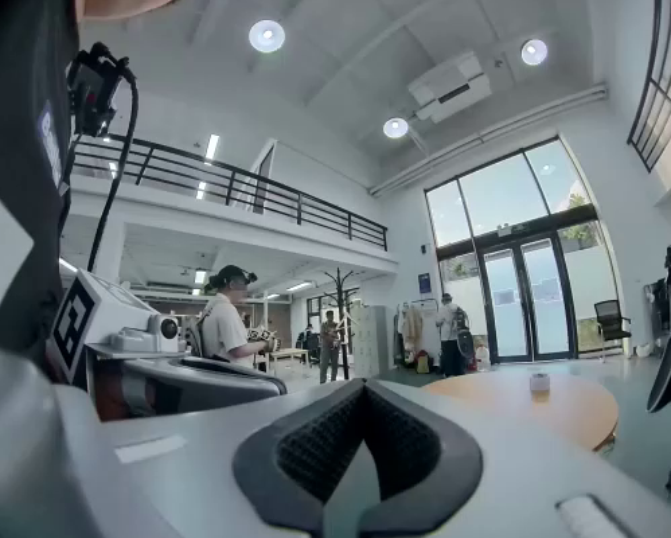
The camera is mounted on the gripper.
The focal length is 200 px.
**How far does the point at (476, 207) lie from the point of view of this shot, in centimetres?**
about 368.1 cm

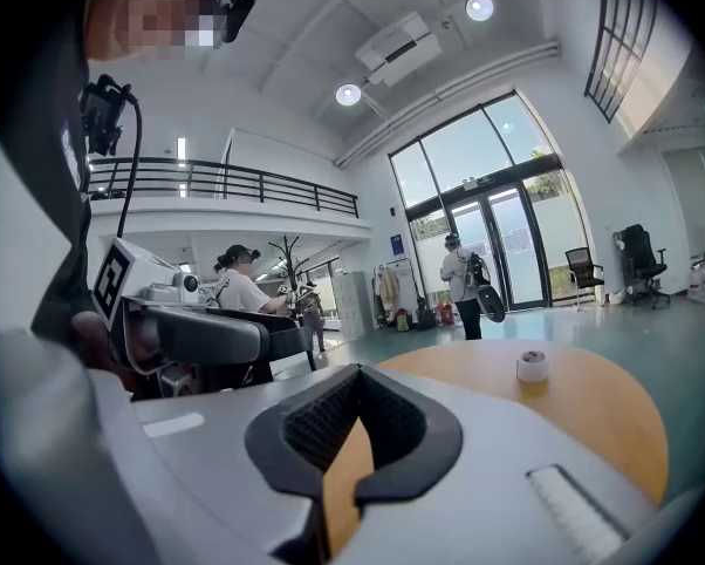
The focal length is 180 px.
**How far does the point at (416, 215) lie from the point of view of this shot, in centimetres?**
about 372.2 cm

